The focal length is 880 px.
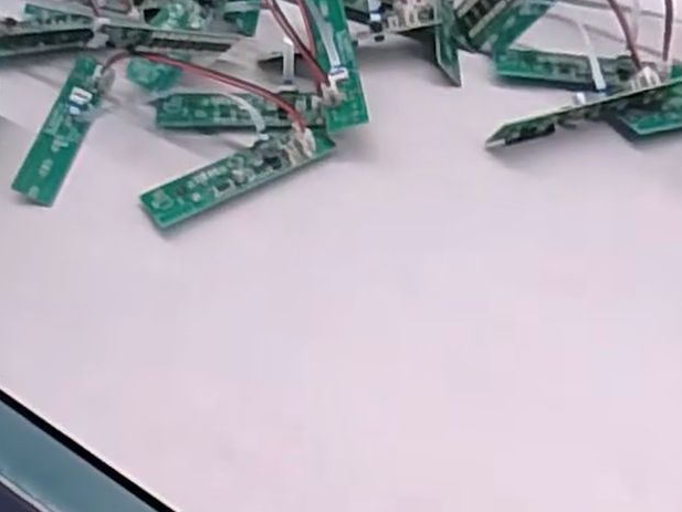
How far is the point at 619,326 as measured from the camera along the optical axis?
1.047 ft

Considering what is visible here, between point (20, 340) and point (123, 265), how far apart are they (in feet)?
0.158

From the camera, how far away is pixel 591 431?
0.959 feet

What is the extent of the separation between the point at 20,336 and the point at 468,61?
23.4 cm

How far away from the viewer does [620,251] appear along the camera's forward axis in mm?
341

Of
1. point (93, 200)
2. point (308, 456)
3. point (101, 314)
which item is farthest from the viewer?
point (93, 200)

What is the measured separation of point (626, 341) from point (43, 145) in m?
0.243

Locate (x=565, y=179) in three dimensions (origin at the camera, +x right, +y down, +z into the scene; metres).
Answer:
(0.090, -0.031, 0.363)

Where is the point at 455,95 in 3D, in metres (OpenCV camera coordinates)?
(0.050, -0.071, 0.394)

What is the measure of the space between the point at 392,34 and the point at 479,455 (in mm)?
205

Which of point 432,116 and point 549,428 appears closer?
point 549,428

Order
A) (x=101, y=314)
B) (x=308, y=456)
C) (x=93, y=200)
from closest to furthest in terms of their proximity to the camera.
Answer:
(x=308, y=456)
(x=101, y=314)
(x=93, y=200)

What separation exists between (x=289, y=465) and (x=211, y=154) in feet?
0.467

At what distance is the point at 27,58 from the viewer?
40.5 cm

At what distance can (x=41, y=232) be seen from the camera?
342 millimetres

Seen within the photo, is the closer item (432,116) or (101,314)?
(101,314)

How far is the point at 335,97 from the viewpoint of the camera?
14.38 inches

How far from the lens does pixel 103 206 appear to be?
0.351 meters

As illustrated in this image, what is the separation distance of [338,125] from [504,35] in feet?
0.337

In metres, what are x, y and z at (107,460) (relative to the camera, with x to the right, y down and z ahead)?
(-0.076, 0.066, 0.281)

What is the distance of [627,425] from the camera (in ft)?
0.960

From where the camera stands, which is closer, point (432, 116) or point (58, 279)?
point (58, 279)

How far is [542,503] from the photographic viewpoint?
277 mm
